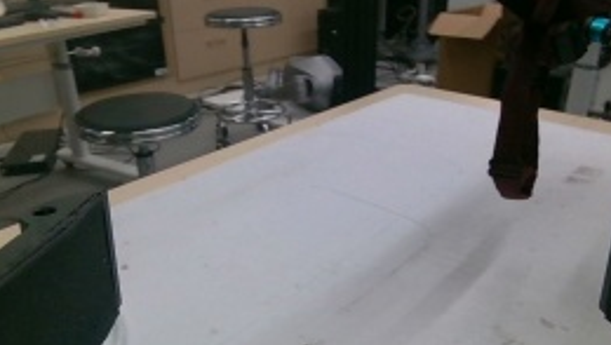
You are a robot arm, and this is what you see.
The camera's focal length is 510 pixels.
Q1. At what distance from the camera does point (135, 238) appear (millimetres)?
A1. About 405 mm

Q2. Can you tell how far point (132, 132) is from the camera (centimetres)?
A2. About 123.1 cm

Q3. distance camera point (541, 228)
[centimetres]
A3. About 40.6 cm

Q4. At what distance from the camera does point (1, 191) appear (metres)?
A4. About 1.993 m

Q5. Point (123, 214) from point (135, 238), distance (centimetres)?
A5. About 4.3 cm

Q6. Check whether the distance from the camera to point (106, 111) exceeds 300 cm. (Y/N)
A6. N

